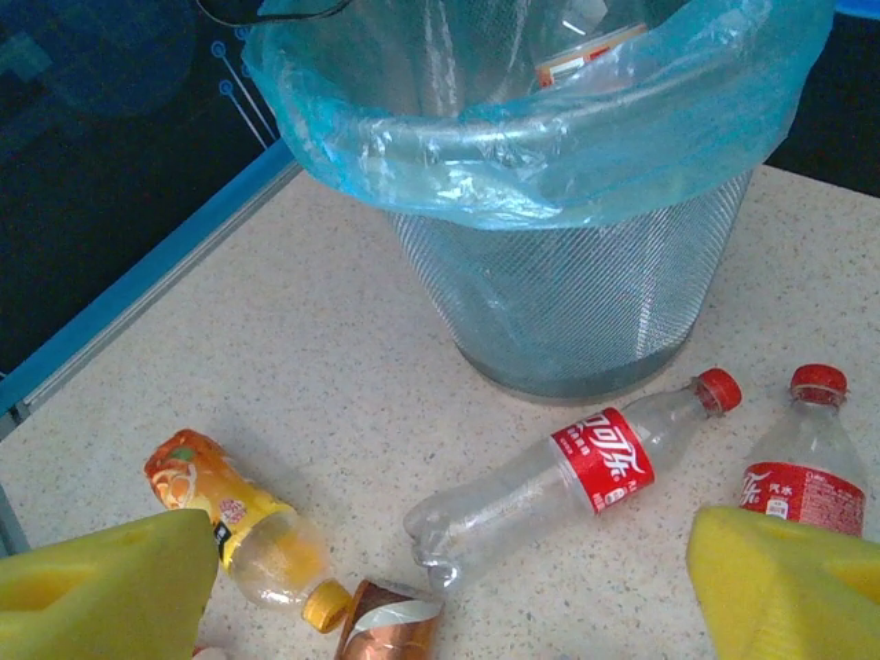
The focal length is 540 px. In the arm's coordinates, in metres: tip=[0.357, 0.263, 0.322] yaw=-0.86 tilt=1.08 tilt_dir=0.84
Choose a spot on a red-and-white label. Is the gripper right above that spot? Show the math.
Red-and-white label: at (602, 450)
Spot straight below the gripper: (562, 656)
Gap right in the picture ≈ 0.043 m
Gap up in the picture ≈ 0.108 m
Picture right, in the arm's axes = (cos(yaw), sin(yaw)) = (cos(-0.86), sin(-0.86)) = (0.652, -0.758)
Picture up, in the arm's axes = (-sin(yaw), cos(yaw)) = (0.758, 0.652)
Move = gap right × picture right + gap up × picture up = 0.043 × (0.652, -0.758) + 0.108 × (0.758, 0.652) = (0.110, 0.038) m
Goal = tip + move = (0.357, 0.263) + (0.110, 0.038) = (0.467, 0.301) m
Length of the move = √(0.110² + 0.038²) = 0.116 m
Lined up (within 0.02 m)? 0.116 ≥ 0.02, so no
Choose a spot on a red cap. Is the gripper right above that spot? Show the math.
Red cap: at (817, 384)
Spot straight below the gripper: (562, 656)
Gap right in the picture ≈ 0.184 m
Gap up in the picture ≈ 0.144 m
Picture right, in the arm's axes = (cos(yaw), sin(yaw)) = (cos(-0.86), sin(-0.86)) = (0.652, -0.758)
Picture up, in the arm's axes = (-sin(yaw), cos(yaw)) = (0.758, 0.652)
Move = gap right × picture right + gap up × picture up = 0.184 × (0.652, -0.758) + 0.144 × (0.758, 0.652) = (0.229, -0.046) m
Goal = tip + move = (0.357, 0.263) + (0.229, -0.046) = (0.586, 0.217) m
Length of the move = √(0.229² + (-0.046)²) = 0.234 m
Lined up (within 0.02 m)? 0.234 ≥ 0.02, so no
